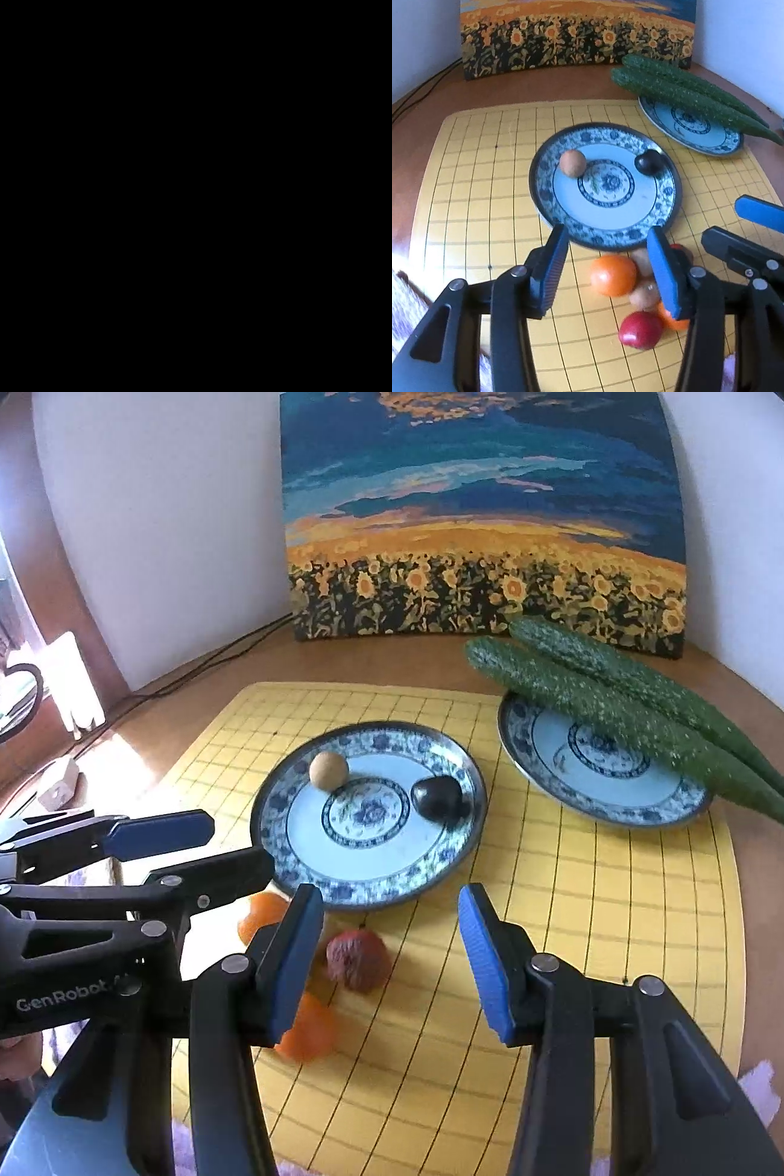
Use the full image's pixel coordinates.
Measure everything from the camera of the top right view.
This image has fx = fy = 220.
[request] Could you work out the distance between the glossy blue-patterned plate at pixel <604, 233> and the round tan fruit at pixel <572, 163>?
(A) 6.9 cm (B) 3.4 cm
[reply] A
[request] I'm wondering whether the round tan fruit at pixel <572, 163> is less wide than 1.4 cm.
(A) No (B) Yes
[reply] A
